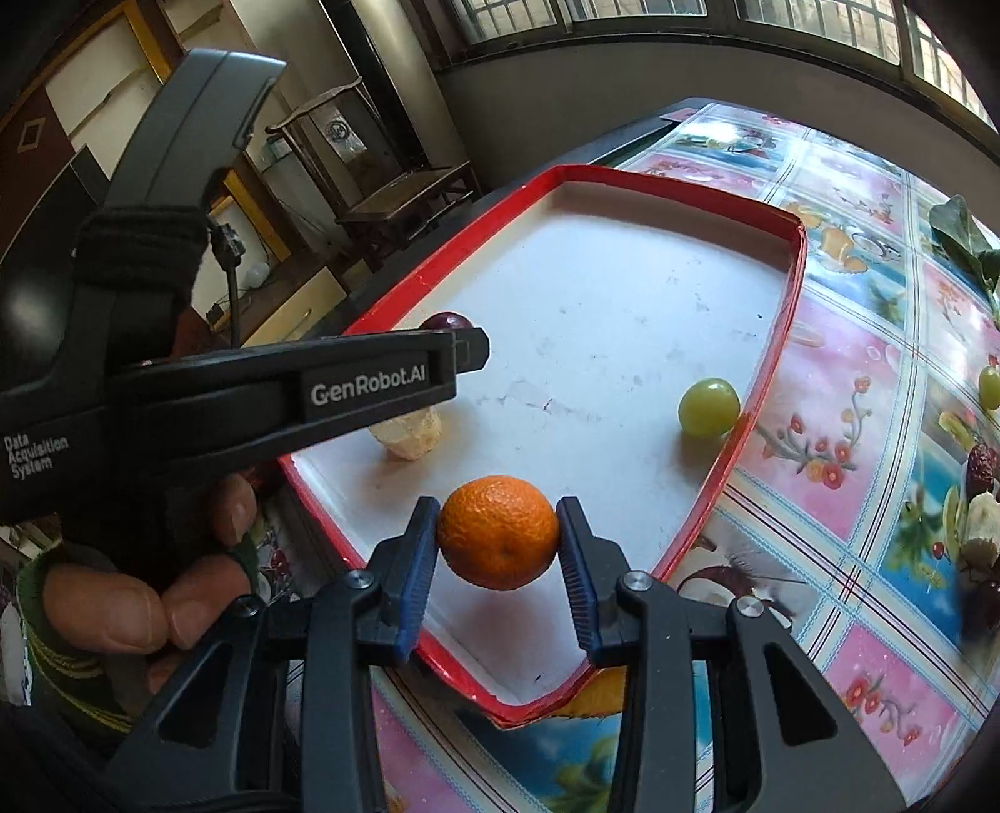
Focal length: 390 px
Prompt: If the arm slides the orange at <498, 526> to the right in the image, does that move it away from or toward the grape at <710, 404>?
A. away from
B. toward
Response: B

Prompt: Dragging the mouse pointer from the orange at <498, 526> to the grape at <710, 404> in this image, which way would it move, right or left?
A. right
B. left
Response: A

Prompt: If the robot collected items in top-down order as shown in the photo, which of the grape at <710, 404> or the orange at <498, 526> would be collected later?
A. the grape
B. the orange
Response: B

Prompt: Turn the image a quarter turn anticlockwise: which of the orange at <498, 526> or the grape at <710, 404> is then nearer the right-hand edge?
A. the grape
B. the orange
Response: B

